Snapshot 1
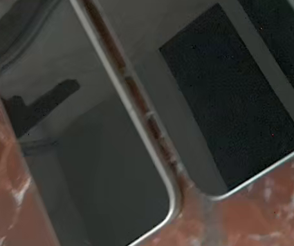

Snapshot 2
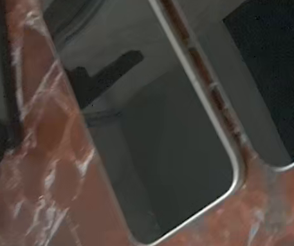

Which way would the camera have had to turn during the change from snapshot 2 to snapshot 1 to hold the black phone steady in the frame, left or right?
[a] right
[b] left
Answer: b
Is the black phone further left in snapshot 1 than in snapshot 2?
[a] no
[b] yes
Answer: b
